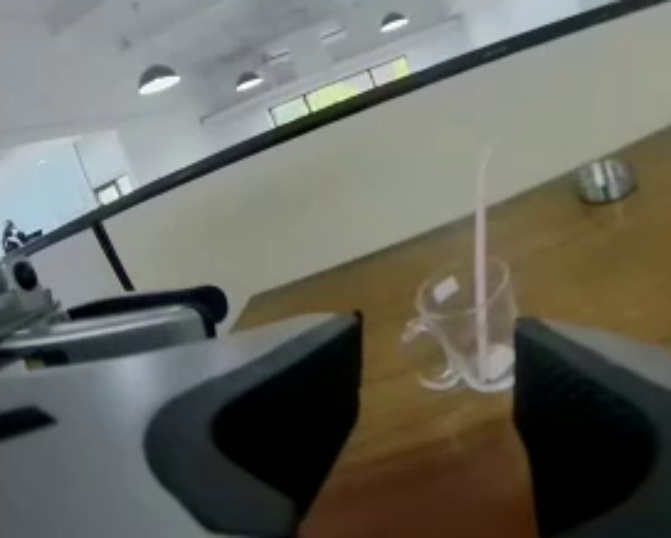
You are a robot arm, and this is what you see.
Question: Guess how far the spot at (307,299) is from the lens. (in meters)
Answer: 0.688

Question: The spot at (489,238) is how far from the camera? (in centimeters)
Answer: 55.6

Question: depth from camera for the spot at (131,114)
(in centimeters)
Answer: 589.0

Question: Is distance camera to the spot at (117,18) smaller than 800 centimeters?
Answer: Yes

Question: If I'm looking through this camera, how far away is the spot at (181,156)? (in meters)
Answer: 5.970

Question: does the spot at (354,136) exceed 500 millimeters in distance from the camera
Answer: Yes

